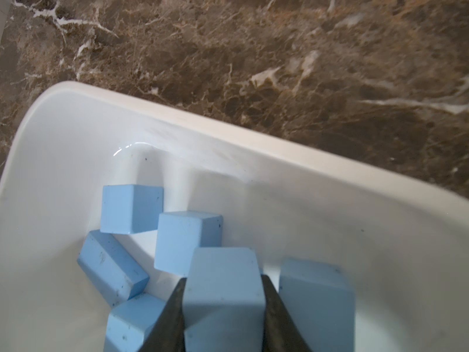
Q: Which direction and how far sideways to align the fingertips with the glossy white plastic tub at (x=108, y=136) (inches)? Format: JSON Count right as positive.
A: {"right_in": -4.0}
Q: What horizontal-and-vertical displacement aligns the gripper with the blue cube at (x=132, y=203) (inches)? Format: JSON Count right and up as positive.
A: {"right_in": -2.4, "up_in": 0.6}
Q: Along the tool's pointing axis, how far past the tip is the blue cube at (x=132, y=203) (inches)? Format: JSON
A: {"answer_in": 1.7}
